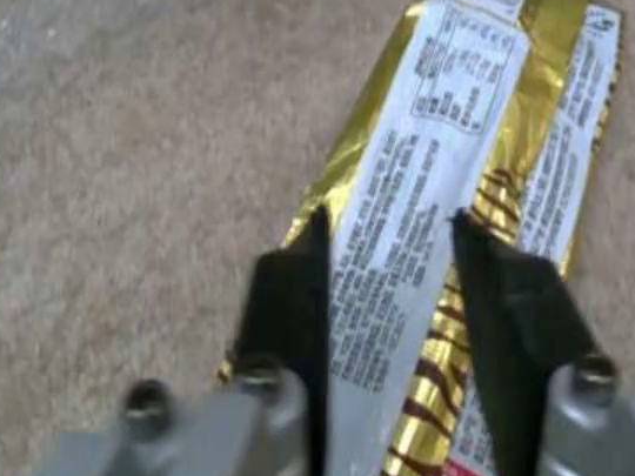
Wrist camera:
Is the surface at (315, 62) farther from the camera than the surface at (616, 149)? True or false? true
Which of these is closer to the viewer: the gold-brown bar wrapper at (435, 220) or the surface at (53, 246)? The gold-brown bar wrapper at (435, 220) is closer.
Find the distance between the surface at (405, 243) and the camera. The surface at (405, 243) sits about 155 mm away.
